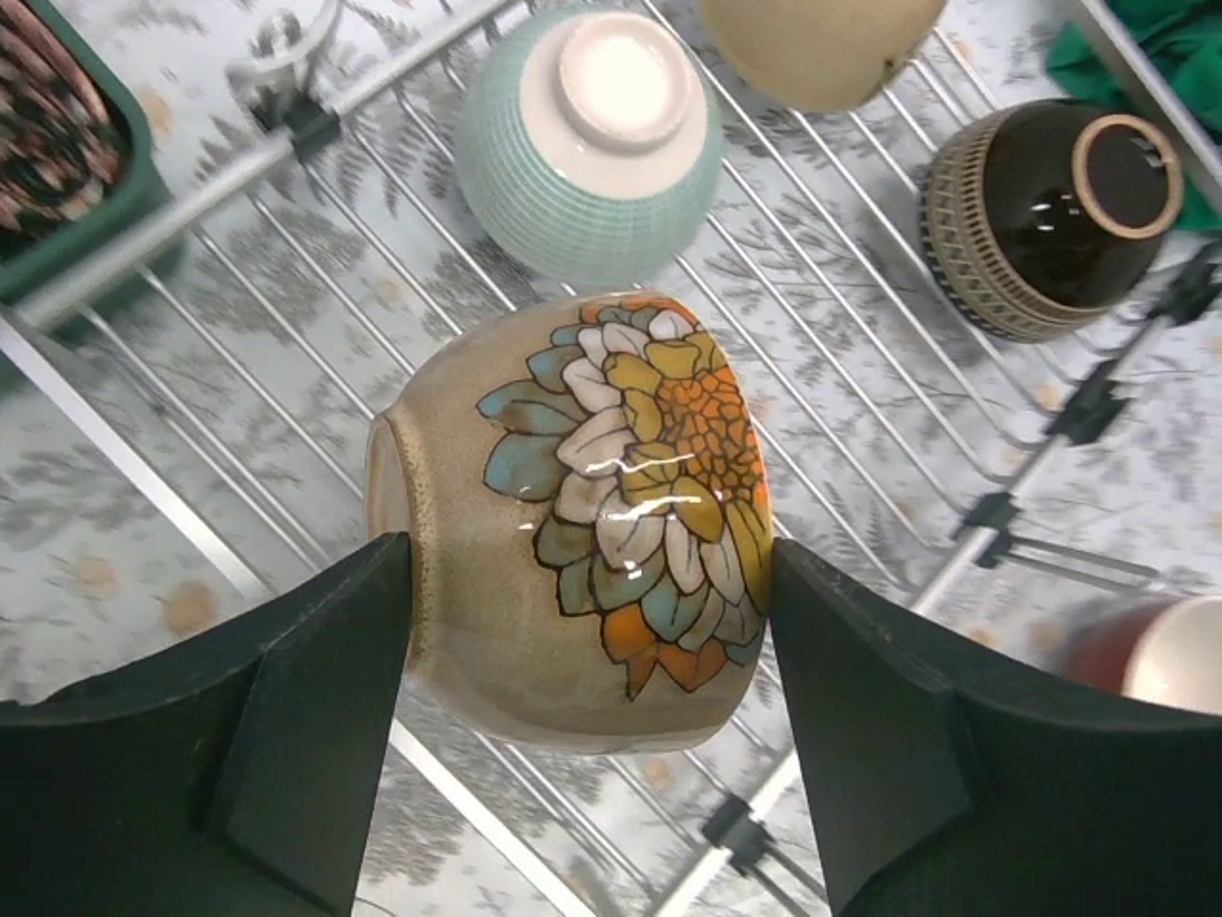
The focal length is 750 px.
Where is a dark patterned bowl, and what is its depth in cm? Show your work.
Location: (1051, 199)
Endpoints: (968, 129), (1129, 290)
Apparent size = √((1129 − 968)² + (290 − 129)²) = 228 px
True size ≈ 10.0 cm
Distance = focal length × true size / apparent size = 750 × 10.0 / 228 = 32.9 cm
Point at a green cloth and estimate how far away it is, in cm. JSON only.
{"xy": [1194, 67], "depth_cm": 37.0}
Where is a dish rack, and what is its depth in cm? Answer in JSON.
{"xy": [905, 476], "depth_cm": 38.7}
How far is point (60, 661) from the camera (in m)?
0.29
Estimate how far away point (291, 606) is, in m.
0.10
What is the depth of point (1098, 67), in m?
0.42
